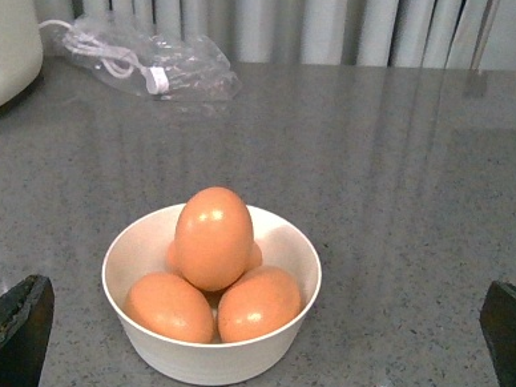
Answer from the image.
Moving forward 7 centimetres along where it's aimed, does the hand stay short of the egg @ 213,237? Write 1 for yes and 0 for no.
1
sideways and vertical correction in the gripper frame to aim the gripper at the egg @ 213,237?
1.0 centimetres to the left, 9.6 centimetres down
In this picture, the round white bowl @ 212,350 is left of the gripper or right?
left
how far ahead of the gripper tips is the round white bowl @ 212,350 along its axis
approx. 9.7 centimetres
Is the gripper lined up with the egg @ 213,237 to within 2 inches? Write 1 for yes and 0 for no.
0
